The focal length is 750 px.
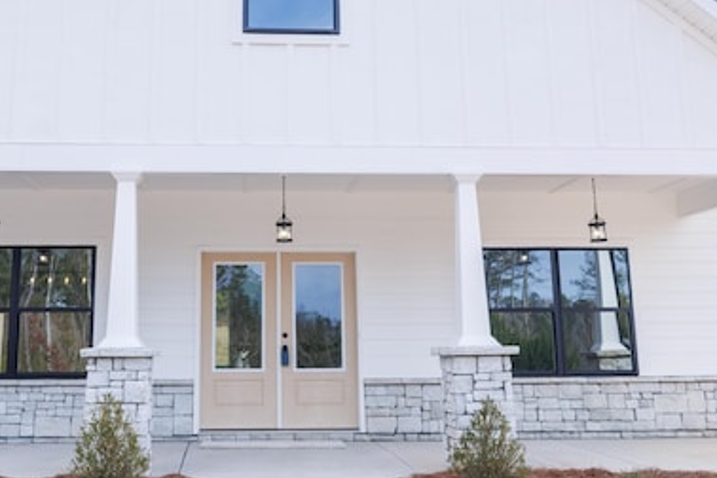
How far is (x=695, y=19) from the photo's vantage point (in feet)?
27.5

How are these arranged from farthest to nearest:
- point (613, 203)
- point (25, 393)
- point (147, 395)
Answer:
point (613, 203)
point (25, 393)
point (147, 395)

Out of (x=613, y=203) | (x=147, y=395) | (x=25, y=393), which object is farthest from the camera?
(x=613, y=203)

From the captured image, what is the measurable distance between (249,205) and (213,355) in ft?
6.50

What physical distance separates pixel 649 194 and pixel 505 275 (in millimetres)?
2240

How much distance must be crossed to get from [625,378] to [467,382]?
3.69 m

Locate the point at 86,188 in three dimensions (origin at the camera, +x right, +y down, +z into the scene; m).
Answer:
(-3.31, -0.61, 8.75)

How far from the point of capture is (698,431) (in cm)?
1029

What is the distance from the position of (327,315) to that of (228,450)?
6.98 feet

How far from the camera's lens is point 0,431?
8912mm

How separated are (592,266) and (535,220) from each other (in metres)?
0.98

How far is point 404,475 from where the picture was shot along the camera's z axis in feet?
24.5

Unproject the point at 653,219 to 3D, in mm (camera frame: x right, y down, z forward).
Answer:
(3946, -292, 10617)

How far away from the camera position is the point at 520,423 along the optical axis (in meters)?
9.87

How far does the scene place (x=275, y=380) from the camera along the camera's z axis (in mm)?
9592

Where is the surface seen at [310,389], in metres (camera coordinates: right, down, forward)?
(-0.64, 1.91, 9.65)

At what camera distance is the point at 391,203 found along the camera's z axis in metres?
9.99

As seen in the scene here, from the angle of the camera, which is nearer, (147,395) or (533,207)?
(147,395)

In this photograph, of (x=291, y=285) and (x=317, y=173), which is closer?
(x=317, y=173)

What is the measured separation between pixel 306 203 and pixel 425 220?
63.1 inches

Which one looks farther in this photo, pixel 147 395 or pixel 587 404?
pixel 587 404

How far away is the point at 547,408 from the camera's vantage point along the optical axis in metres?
9.98

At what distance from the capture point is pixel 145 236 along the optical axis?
942 centimetres
